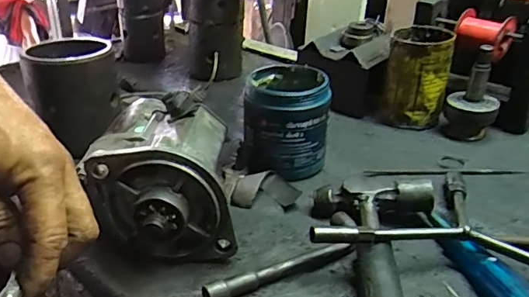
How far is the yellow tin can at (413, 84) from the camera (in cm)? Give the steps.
Edges: (425, 25), (408, 129)
Physical size ≈ 13.7 cm
Apparent size = √((425 - 408)² + (129 - 25)²) = 105 px
Focal length ≈ 480 px
Depth = focal length × physical size / apparent size = 480 × 13.7 / 105 = 62.6 cm
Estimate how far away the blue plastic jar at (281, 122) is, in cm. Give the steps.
Edges: (288, 64), (288, 181)
Physical size ≈ 13.0 cm
Apparent size = 181 - 64 = 117 px
Depth = focal length × physical size / apparent size = 480 × 13.0 / 117 = 53.3 cm
